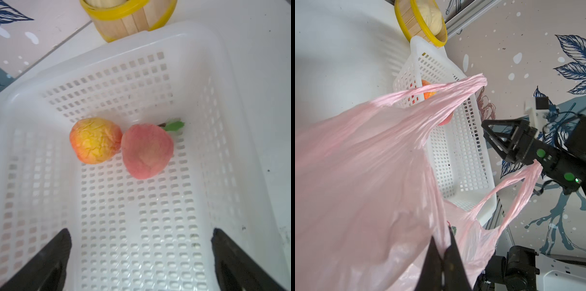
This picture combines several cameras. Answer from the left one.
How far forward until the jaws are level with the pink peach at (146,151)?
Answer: 10 centimetres.
